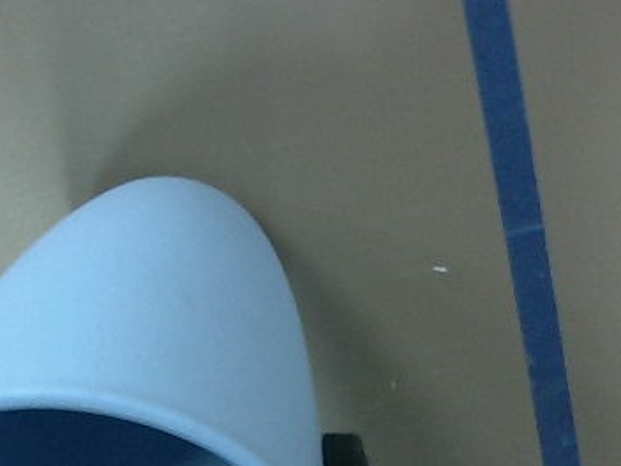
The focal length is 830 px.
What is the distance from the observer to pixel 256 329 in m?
0.148

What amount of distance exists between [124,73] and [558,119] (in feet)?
0.347

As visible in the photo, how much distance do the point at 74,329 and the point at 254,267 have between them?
5.6 centimetres

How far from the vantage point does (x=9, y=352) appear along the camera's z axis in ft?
0.372

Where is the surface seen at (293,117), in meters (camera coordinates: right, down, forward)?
(-0.004, -0.028, 0.206)

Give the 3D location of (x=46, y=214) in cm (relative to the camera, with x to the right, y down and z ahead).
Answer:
(-7.0, -0.5, 21.7)

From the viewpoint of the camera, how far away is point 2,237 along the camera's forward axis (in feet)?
0.720

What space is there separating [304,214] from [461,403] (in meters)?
0.070

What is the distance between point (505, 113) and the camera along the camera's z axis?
20.4cm

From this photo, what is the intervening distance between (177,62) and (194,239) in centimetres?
6.2

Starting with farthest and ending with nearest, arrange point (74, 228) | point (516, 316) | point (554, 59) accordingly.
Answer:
point (516, 316)
point (554, 59)
point (74, 228)

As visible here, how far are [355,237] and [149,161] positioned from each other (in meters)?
0.057

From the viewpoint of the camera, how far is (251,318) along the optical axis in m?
0.149

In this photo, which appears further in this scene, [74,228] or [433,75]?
[433,75]

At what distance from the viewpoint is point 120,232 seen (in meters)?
0.153

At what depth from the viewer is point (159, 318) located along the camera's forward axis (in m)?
0.129

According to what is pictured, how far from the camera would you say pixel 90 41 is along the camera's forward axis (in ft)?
0.662

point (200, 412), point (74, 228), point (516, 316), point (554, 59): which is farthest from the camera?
point (516, 316)

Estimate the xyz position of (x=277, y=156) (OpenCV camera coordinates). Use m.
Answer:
(-0.008, -0.019, 0.209)

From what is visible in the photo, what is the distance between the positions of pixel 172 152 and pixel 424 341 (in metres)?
0.084

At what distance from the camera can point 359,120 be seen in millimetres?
206

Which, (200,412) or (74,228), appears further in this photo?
(74,228)

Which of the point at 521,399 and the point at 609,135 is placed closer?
the point at 609,135
